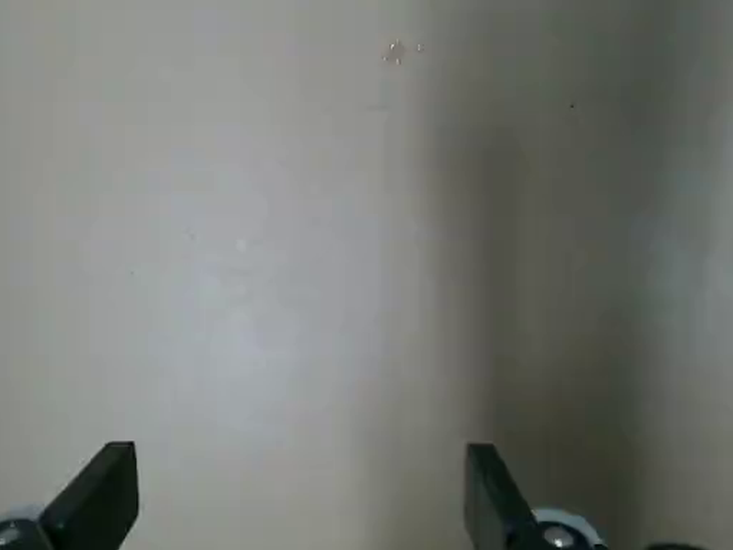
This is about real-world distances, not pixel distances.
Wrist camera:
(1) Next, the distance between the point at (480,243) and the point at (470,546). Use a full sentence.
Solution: Measured in 3D, the distance from the point at (480,243) to the point at (470,546) is 34.8 centimeters.
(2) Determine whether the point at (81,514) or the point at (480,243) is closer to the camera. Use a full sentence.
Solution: When the point at (81,514) and the point at (480,243) are compared by distance to the camera, the closer is the point at (81,514).
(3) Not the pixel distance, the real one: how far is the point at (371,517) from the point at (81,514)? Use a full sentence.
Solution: The 3D distance between the point at (371,517) and the point at (81,514) comes to 57.7 centimeters.
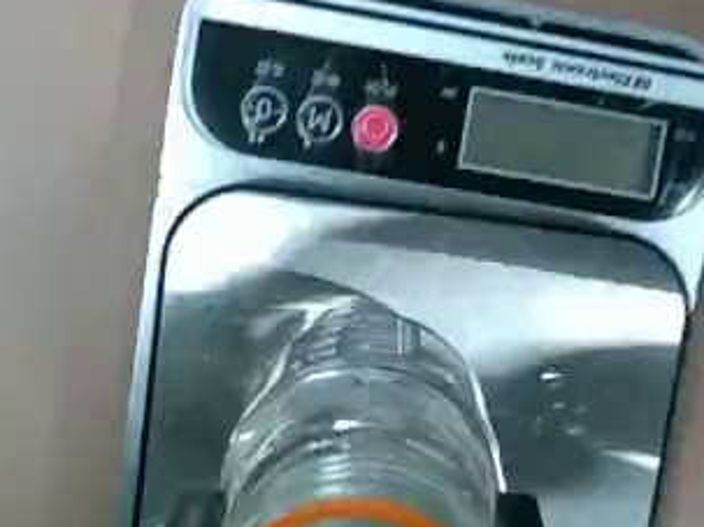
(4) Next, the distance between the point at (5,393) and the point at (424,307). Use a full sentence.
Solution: Measured in 3D, the distance from the point at (5,393) to the point at (424,307) is 12.1 centimeters.
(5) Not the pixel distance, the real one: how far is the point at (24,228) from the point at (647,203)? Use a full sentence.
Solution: The 3D distance between the point at (24,228) and the point at (647,203) comes to 17.3 centimeters.
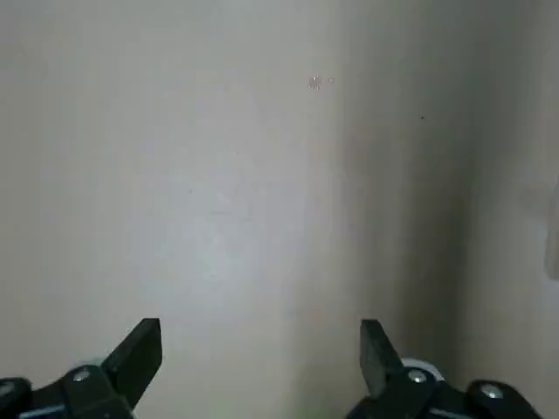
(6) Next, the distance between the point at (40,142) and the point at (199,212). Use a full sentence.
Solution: Measured in 3D, the distance from the point at (40,142) to the point at (199,212) is 29.4 centimeters.
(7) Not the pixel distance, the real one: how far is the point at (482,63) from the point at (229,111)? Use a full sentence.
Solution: The 3D distance between the point at (482,63) and the point at (229,111) comes to 39.9 centimeters.
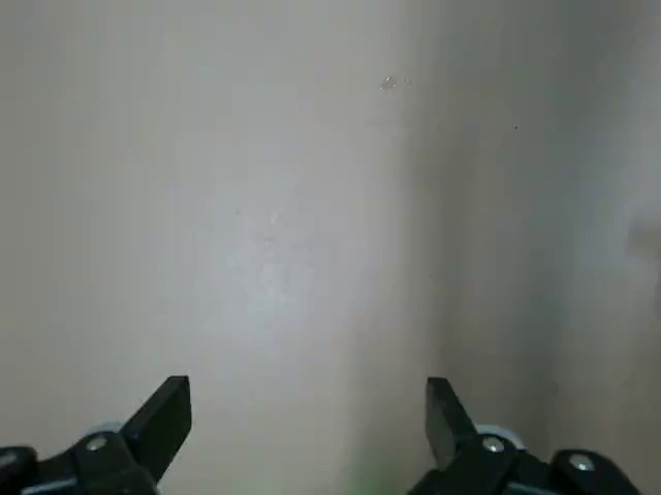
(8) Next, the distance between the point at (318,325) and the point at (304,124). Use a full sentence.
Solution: Measured in 3D, the distance from the point at (318,325) to the point at (304,124) is 29.1 centimeters.
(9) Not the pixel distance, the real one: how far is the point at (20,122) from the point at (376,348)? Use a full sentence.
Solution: The 3D distance between the point at (20,122) and the point at (376,348) comes to 60.5 centimeters.
